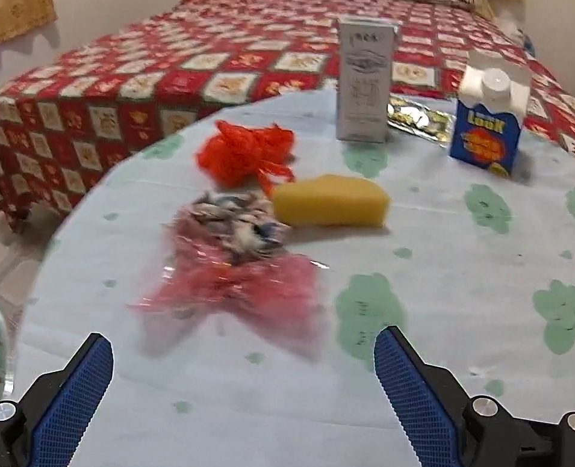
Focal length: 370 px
Tell me the distance between the camera and the scrunched blue-and-white wrapper at (239, 216). No need to be exact.
=> Approximately 25 centimetres.
Now determine: the round tabletop at (516, 382) or the red patchwork bed at (245, 69), which is farther from the camera?
=> Looks like the red patchwork bed.
Determine the distance from the red plastic bag at (245, 151) to the tall grey carton at (366, 81). No need to be exact.
=> Around 15 centimetres, point to point.
Which object, the yellow sponge at (332, 200) or the spot at (540, 342), has more distance to the camera?
=> the yellow sponge at (332, 200)
How far away does the blue carton at (489, 120) sit from the point where this was shot? No need to be exact.
=> The camera is 31 centimetres from the blue carton at (489, 120).
Report the point-to-point distance between the spot at (258, 318) and the yellow sponge at (332, 200). No need to be exact.
=> ~10 centimetres
Identify whichever of the tall grey carton at (366, 81) and the crumpled pink wrapper at (239, 289) lies farther from the camera.
=> The tall grey carton sits farther back.
